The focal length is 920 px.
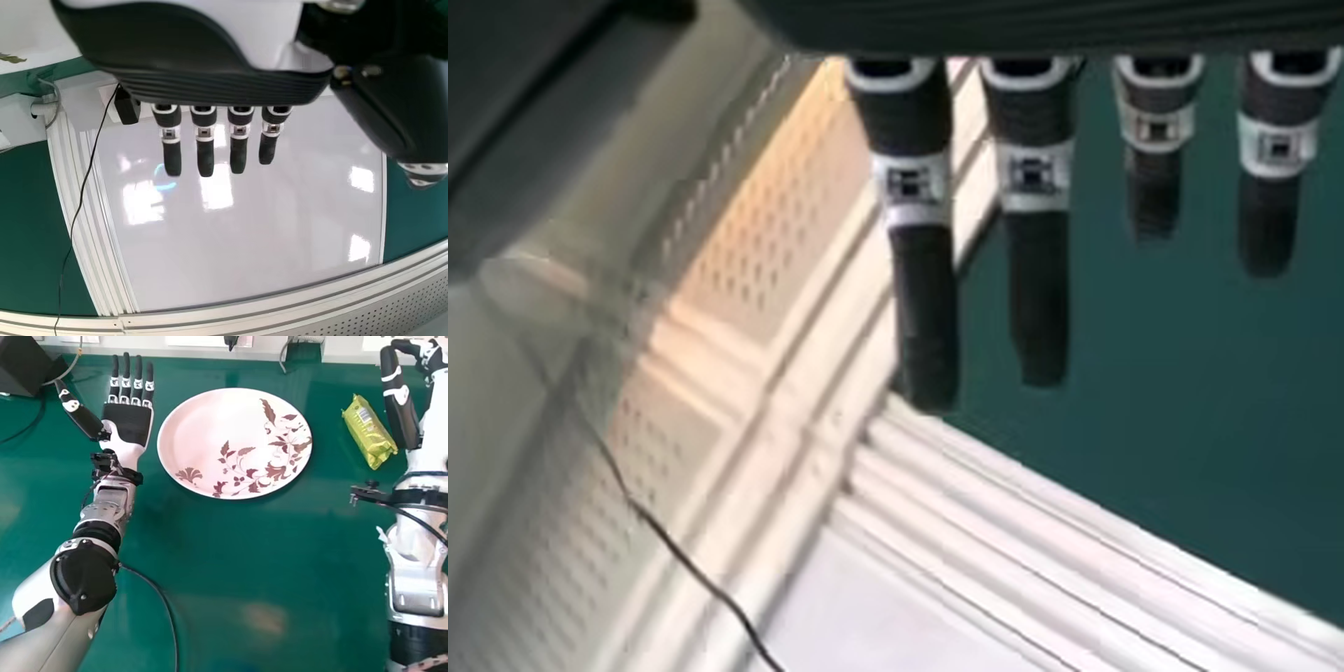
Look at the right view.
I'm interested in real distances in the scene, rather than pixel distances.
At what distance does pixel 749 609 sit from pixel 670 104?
523mm

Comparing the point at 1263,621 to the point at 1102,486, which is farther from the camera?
the point at 1102,486

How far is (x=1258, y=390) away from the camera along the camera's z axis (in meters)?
0.599

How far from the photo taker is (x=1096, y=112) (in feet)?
2.464

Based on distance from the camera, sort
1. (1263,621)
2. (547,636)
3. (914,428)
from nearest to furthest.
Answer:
(1263,621) < (914,428) < (547,636)

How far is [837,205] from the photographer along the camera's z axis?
0.869 m

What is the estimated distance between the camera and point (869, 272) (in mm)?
816

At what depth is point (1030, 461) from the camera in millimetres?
681

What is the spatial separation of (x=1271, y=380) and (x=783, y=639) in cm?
43.5

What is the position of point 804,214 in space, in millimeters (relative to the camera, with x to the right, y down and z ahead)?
(-91, -115, 888)

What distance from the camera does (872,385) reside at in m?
0.766

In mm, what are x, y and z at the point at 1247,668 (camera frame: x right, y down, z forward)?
(218, 217, 544)

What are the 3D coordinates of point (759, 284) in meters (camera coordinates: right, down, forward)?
(-0.132, -0.049, 0.887)

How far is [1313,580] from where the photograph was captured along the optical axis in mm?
538

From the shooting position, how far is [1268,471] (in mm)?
576

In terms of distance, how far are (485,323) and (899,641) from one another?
53.9 cm

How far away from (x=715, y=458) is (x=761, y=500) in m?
0.072

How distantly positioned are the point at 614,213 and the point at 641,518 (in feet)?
1.067

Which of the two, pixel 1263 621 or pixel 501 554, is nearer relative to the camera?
pixel 1263 621

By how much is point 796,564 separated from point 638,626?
17.1 cm

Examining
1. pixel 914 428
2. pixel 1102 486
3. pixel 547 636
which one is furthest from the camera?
pixel 547 636

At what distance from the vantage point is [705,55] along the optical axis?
0.958 m

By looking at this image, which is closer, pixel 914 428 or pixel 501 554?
pixel 914 428
